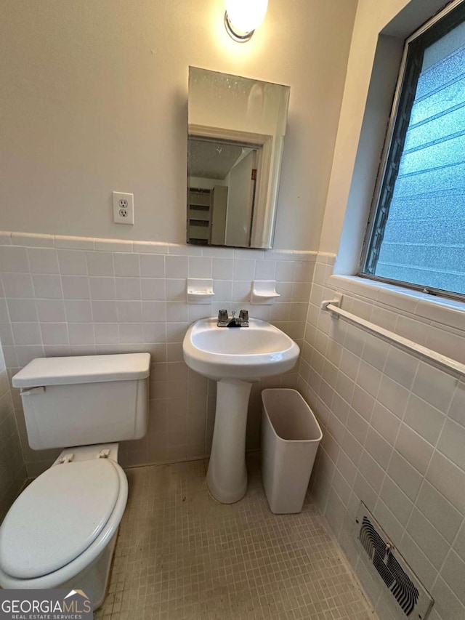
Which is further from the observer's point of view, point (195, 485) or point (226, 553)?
point (195, 485)

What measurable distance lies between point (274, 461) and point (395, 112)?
5.10ft

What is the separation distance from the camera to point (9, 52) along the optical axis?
2.70 ft

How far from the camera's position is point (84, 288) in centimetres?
106

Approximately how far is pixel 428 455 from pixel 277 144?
4.09 ft

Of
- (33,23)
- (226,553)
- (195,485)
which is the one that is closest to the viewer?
(33,23)

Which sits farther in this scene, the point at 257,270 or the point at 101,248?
the point at 257,270

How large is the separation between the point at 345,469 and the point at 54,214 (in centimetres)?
157

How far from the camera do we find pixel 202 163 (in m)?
1.02

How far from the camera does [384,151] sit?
3.40ft

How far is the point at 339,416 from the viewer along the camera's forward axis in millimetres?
1084

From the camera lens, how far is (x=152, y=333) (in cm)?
119

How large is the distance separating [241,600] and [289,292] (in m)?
1.24

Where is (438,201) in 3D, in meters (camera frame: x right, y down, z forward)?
(0.72, -0.38, 0.87)

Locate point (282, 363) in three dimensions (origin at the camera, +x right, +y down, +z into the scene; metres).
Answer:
(0.18, 0.19, 0.89)

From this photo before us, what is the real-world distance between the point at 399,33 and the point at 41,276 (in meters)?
1.66

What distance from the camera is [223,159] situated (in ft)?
3.44

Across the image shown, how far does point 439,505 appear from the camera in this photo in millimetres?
670

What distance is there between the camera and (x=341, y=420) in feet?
3.51

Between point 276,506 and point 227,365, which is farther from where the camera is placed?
point 276,506

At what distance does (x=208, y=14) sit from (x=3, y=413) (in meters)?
1.78

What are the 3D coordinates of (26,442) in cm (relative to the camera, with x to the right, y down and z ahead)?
(-99, 63, 119)

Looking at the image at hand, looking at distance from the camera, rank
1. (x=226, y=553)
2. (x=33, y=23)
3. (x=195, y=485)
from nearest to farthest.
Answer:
(x=33, y=23) < (x=226, y=553) < (x=195, y=485)
